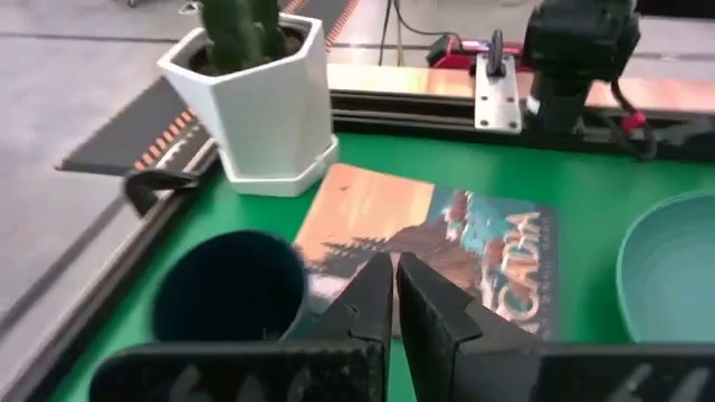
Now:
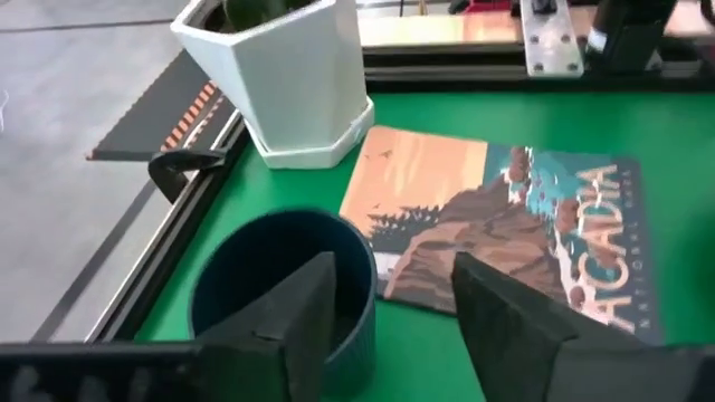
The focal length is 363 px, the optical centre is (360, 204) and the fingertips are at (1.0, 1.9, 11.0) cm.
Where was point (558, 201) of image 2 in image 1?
[487, 240]
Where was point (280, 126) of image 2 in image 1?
[251, 156]
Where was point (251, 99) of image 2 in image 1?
[226, 131]
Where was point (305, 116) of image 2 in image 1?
[273, 149]
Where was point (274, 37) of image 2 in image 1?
[250, 81]
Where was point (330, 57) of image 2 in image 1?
[299, 101]
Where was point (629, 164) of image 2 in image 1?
[549, 212]
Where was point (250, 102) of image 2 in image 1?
[225, 133]
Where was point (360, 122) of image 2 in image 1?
[324, 158]
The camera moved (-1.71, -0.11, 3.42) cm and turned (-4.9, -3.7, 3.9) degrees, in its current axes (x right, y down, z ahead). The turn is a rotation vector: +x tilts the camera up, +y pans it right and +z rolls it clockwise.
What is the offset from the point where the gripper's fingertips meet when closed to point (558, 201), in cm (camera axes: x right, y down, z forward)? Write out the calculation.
In image 1: (487, 240)
Lens distortion: small
With the camera's turn undone = (487, 240) rotated by (4.9, 3.7, -3.9) degrees = (515, 200)
Disparity in x = 515 - 558 = -43 px
Pixels from centre = 515 - 360 = 155 px
Depth = (focal length · move right - pixels from centre · move ahead) / disparity = (363 · (-1.71) - 155 · 3.42) / (-43) = (-620.73 - 530.1) / (-43) = -1150.83 / (-43) = 26.8 cm
Right of the camera = (x - centre x) · depth / focal length = (558 - 360) · 26.8 / 363 = 14.6 cm
Down from the camera = (y - centre y) · depth / focal length = (201 - 204) · 26.8 / 363 = -0.2 cm
Offset = (right, down, depth) - fingertips = (14.6, -0.2, 26.8) - (1.0, 1.9, 11.0) = (13.6, -2.1, 15.8) cm
Would the fingertips close on that exact spot? no
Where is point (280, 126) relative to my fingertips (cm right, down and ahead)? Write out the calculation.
In image 1: (251, 156)
Lens distortion: small
With the camera's turn undone = (251, 156) rotated by (4.9, 3.7, -3.9) degrees = (271, 132)
Disparity in x = 271 - 280 = -9 px, too small to triangulate
Depth by eye ≈ 30.1 cm
Right of the camera = (x - centre x) · depth / focal length = (280 - 360) · 30.1 / 363 = -6.6 cm
Down from the camera = (y - centre y) · depth / focal length = (126 - 204) · 30.1 / 363 = -6.5 cm
Offset = (right, down, depth) - fingertips = (-6.6, -6.5, 30.1) - (1.0, 1.9, 11.0) = (-7.6, -8.4, 19.1) cm
Would the fingertips close on that exact spot? no
